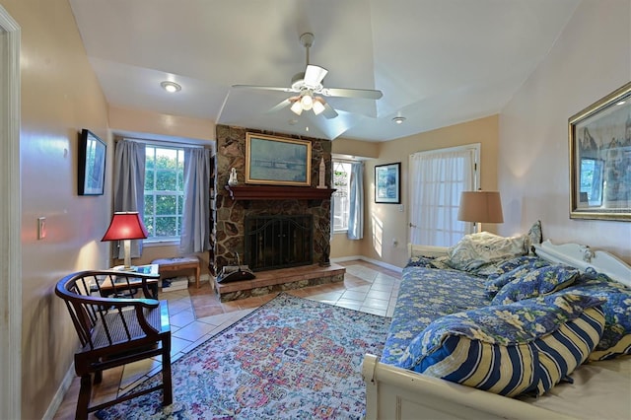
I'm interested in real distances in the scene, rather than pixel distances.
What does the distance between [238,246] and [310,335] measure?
1.83 metres

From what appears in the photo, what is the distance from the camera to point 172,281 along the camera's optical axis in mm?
3695

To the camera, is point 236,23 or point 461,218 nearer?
point 236,23

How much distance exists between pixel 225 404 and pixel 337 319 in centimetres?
141

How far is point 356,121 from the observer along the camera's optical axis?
3725mm

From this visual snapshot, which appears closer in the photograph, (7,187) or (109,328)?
(7,187)

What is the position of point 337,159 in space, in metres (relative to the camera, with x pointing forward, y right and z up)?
(5.34, 0.46, 1.06)

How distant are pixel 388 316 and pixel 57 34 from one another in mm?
3572

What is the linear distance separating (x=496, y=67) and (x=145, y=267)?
12.7 feet

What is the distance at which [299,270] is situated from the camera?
396 cm

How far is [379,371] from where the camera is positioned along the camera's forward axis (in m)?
0.85

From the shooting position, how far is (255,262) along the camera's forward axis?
3857mm

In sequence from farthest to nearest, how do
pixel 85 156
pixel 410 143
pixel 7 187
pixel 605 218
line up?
pixel 410 143 → pixel 85 156 → pixel 605 218 → pixel 7 187

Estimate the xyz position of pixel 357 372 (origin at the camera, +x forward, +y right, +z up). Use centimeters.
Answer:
(194, 32, -122)

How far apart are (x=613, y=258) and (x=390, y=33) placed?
2.32 metres

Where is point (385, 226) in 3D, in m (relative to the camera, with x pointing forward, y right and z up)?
(5.11, 1.40, -0.32)

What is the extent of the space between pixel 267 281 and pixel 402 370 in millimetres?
2896

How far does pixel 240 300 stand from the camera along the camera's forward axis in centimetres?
332

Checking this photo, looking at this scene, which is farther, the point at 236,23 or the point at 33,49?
the point at 236,23

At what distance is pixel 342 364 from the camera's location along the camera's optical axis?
2.02 m

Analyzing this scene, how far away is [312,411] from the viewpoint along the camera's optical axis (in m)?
1.57

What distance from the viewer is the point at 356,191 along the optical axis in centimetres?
547

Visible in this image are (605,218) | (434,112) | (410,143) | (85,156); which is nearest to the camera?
(605,218)
